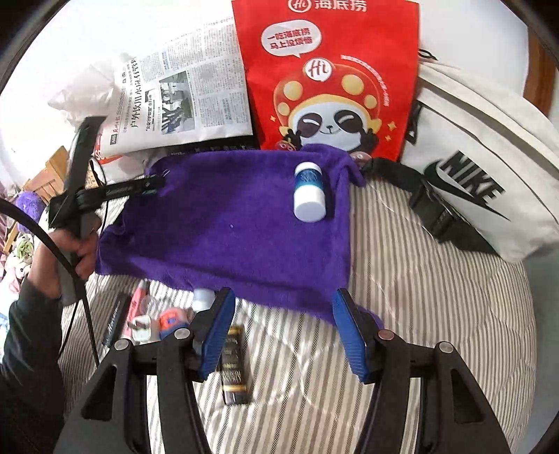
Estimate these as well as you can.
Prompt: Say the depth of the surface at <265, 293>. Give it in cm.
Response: Approx. 17.8cm.

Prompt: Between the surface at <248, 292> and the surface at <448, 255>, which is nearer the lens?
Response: The surface at <248, 292>.

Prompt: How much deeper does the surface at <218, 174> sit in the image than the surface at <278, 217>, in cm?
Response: Approx. 6.3cm.

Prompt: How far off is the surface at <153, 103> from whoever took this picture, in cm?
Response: Approx. 26.4cm.

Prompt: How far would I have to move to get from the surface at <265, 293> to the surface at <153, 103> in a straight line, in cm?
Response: Approx. 35.5cm.

